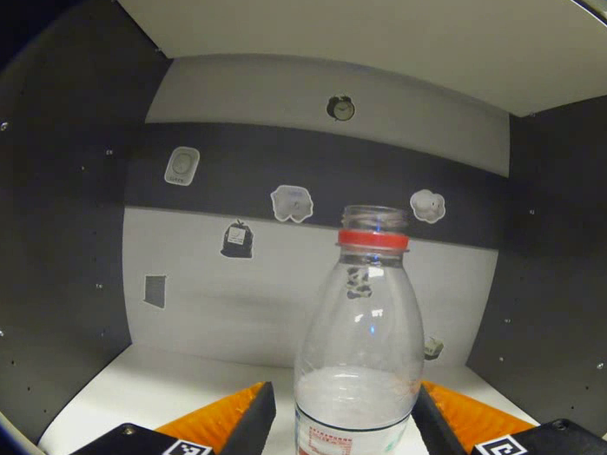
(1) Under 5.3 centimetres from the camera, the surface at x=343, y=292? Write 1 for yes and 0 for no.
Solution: 0
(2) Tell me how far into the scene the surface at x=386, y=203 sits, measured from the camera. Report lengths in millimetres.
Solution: Approximately 299 millimetres
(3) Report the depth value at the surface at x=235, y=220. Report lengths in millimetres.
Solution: Approximately 296 millimetres
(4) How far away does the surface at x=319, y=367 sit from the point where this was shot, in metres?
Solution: Approximately 0.103 metres
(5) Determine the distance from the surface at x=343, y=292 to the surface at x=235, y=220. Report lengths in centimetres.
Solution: Approximately 21.1 centimetres
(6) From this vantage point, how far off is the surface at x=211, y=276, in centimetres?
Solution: Approximately 30.2 centimetres
